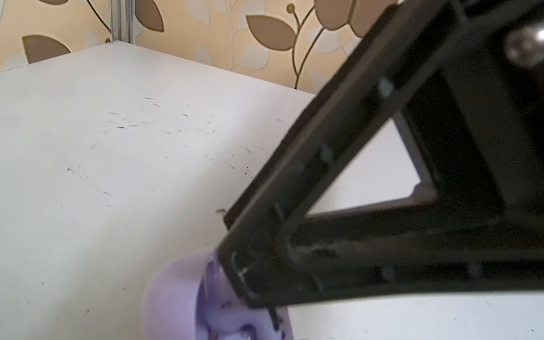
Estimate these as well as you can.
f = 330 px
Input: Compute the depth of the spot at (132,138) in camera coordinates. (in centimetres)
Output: Depth: 38 centimetres.
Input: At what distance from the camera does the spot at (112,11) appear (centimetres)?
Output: It's 69 centimetres away.
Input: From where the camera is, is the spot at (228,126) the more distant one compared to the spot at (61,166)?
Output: Yes
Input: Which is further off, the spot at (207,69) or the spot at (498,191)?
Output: the spot at (207,69)
